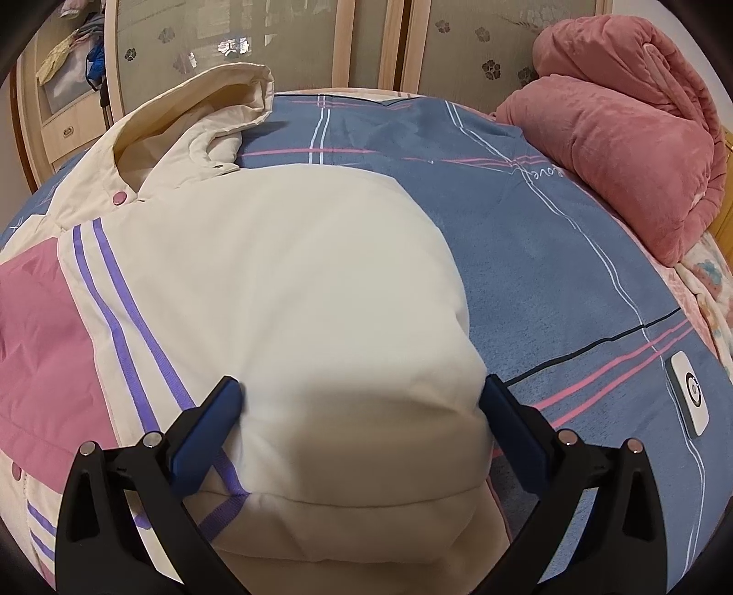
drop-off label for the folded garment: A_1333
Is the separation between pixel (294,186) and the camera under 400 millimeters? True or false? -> True
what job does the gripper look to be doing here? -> handling or folding a garment
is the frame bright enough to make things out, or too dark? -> bright enough, clearly lit
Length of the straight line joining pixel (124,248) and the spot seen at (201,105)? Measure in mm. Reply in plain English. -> About 301 millimeters.
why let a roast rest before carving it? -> Resting helps the meat hold on to its juices when it's cut.
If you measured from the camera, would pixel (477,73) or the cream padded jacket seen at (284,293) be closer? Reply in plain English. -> The cream padded jacket seen at (284,293) sits closer.
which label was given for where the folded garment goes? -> The folded garment goes to A_1333.
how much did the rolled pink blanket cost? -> Can't tell the price of the blanket from a photo.
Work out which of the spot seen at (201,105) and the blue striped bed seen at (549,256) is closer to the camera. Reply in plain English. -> The blue striped bed sits closer.
